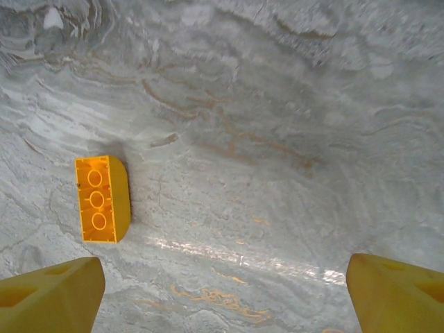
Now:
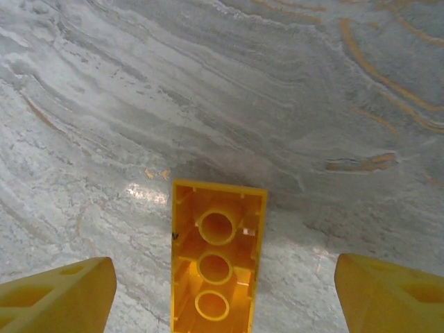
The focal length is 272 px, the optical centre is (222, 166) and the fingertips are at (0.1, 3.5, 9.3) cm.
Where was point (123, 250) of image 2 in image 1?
[71, 213]
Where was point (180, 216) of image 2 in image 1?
[80, 176]
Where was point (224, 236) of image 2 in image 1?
[98, 181]
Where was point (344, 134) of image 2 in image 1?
[154, 128]
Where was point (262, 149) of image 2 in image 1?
[124, 143]
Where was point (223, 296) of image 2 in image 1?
[102, 214]
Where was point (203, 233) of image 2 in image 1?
[90, 182]
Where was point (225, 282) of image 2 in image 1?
[101, 206]
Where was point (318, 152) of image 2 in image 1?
[146, 139]
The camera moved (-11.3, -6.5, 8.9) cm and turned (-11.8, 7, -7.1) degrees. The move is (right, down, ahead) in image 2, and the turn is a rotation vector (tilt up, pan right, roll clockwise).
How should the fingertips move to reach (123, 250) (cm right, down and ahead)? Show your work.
In image 1: (71, 213)
Lens distortion: small
Without the rotation = (71, 213) rotated by (11.8, -7, 7.1) degrees = (24, 136)
Shift in y = 136 - 250 = -114 px
Pixels from centre = 136 - 166 = -30 px
Depth = (focal length · move down - pixels from centre · move ahead) / shift = (272 · (-6.5) - (-30) · 8.9) / (-114) = (-1768 - (-267)) / (-114) = -1501 / (-114) = 13.2 cm
Right of the camera = (x - centre x) · depth / focal length = (123 - 222) · 13.2 / 272 = -4.8 cm
Down from the camera = (y - centre y) · depth / focal length = (250 - 166) · 13.2 / 272 = 4.1 cm
Offset = (right, down, depth) - fingertips = (-4.8, 4.1, 13.2) - (0.1, 3.5, 9.3) = (-4.9, 0.6, 3.9) cm
Would closing now pinch that exact spot? no
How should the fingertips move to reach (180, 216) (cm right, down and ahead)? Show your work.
In image 1: (80, 176)
Lens distortion: small
Without the rotation = (80, 176) rotated by (11.8, -7, 7.1) degrees = (34, 96)
Shift in x = 34 - 180 = -146 px
Pixels from centre = 34 - 222 = -188 px
Depth = (focal length · move right - pixels from centre · move ahead) / shift = (272 · (-11.3) - (-188) · 8.9) / (-146) = (-3073.6 - (-1673.2)) / (-146) = -1400.4 / (-146) = 9.6 cm
Right of the camera = (x - centre x) · depth / focal length = (180 - 222) · 9.6 / 272 = -1.5 cm
Down from the camera = (y - centre y) · depth / focal length = (216 - 166) · 9.6 / 272 = 1.8 cm
Offset = (right, down, depth) - fingertips = (-1.5, 1.8, 9.6) - (0.1, 3.5, 9.3) = (-1.6, -1.7, 0.3) cm
Would closing now pinch that exact spot? maybe
